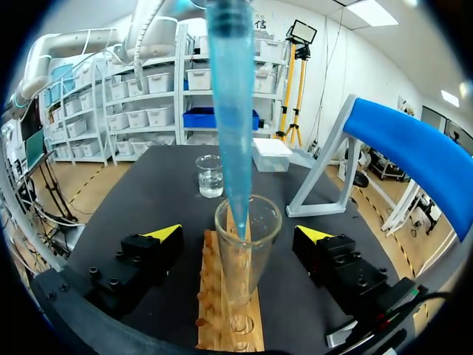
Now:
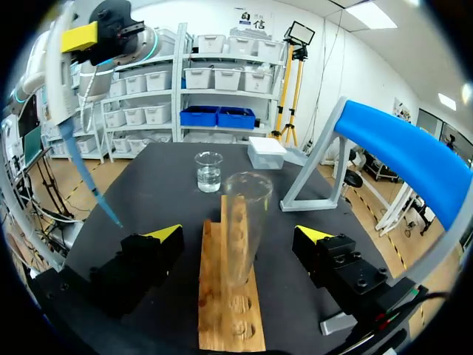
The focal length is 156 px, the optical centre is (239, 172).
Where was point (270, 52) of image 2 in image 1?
[273, 52]
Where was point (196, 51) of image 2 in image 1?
[198, 52]
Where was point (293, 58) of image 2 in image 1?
[296, 57]
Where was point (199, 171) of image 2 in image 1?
[201, 176]
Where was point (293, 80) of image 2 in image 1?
[296, 79]
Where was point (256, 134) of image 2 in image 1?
[261, 135]
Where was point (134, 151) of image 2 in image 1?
[137, 154]
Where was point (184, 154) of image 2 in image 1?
[185, 158]
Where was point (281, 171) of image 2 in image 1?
[286, 173]
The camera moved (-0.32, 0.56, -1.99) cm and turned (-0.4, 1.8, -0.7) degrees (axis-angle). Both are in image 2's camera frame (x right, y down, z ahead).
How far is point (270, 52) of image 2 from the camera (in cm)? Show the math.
Match in image 1: (273, 52)
Lens distortion: too large to triangulate
Depth by eye ≈ 130.7 cm
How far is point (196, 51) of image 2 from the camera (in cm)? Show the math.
Match in image 1: (198, 52)
Lens distortion: too large to triangulate
Depth by eye ≈ 140.8 cm
